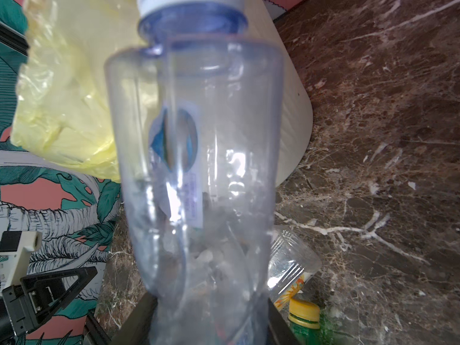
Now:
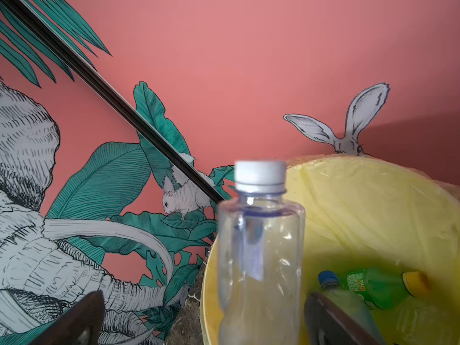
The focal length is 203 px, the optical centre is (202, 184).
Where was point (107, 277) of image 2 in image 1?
[16, 210]
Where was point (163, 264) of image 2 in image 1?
[84, 184]
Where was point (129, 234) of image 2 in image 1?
[25, 161]
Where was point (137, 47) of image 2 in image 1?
out of view
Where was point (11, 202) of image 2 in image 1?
out of view
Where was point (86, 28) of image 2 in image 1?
out of view
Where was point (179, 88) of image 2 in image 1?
out of view
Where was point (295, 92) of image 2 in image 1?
out of view
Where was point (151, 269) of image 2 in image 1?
[71, 192]
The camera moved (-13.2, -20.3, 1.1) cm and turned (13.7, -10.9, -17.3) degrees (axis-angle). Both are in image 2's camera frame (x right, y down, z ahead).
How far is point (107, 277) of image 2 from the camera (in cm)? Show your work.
Same point in image 1: (16, 210)
Lens distortion: small, but non-square pixels can throw off triangulation
Depth ≈ 63.6 cm
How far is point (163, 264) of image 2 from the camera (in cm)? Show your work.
Same point in image 1: (84, 184)
Lens distortion: small, but non-square pixels can throw off triangulation
Depth ≈ 74.0 cm
